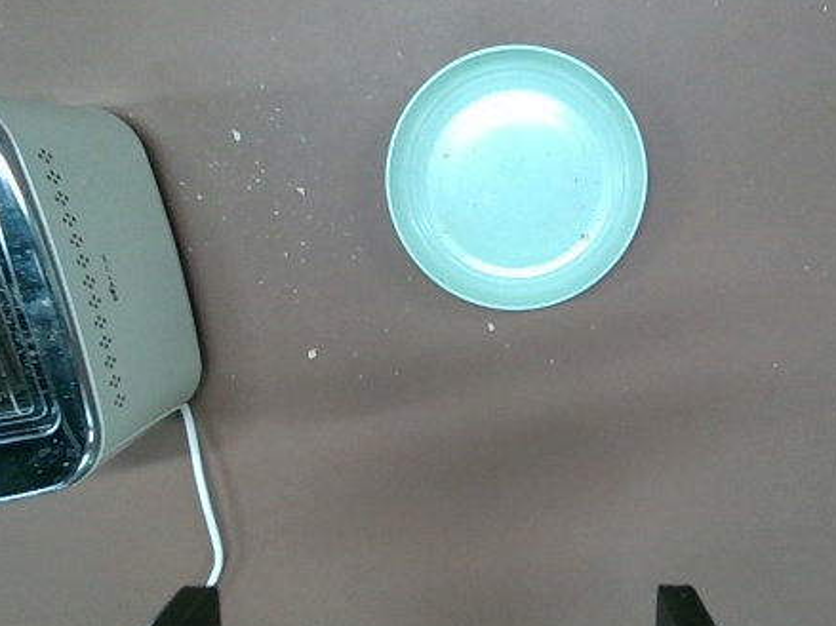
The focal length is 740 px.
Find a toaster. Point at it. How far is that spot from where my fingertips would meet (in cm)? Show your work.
Where the fingertips would meet: pixel (441, 600), depth ≈ 16.4 cm
Toaster: pixel (21, 210), depth ≈ 41.8 cm
Ahead = object depth − fingertip depth = 41.8 − 16.4 = 25.4 cm
Right of the fingertips ≈ -25.6 cm
Down from the fingertips ≈ -12.6 cm
Total distance = √(ahead² + right² + down²) = √(25.4² + (-25.6)² + (-12.6)²) = 38.2 cm
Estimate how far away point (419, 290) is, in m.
0.604
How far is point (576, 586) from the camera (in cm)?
65.9
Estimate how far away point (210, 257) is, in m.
0.601
